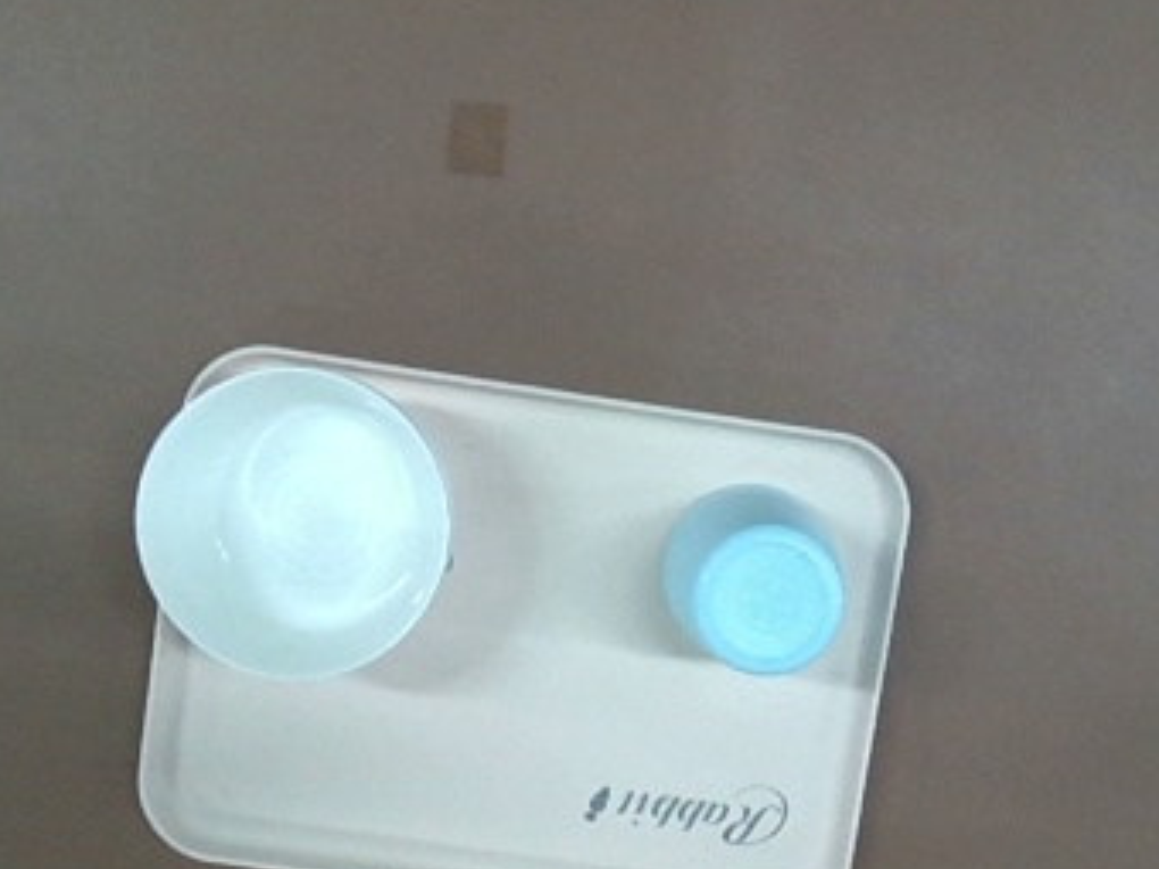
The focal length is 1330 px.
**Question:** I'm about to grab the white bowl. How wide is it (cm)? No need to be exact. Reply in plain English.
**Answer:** Approximately 12 centimeters.

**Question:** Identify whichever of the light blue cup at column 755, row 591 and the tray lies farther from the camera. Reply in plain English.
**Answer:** Probably the tray.

